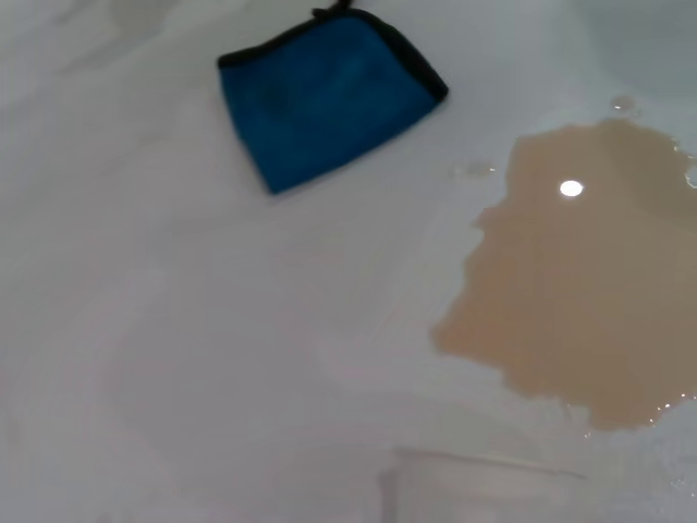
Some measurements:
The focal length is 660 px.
Would you say point 406,385 sits under 0.25 m away from the camera?
no
Depth of point 640,438 from the viewer? (in m)
0.297
depth from camera for point 50,400
(in m)
0.370
